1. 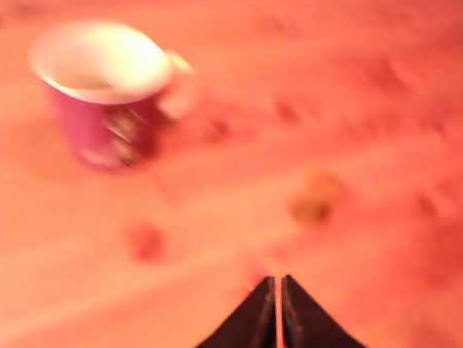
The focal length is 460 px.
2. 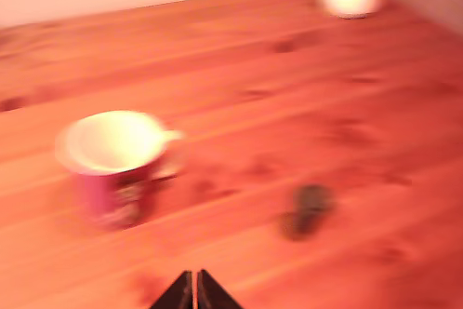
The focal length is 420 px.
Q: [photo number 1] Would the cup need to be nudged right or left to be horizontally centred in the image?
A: Right.
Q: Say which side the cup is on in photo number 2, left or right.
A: Left.
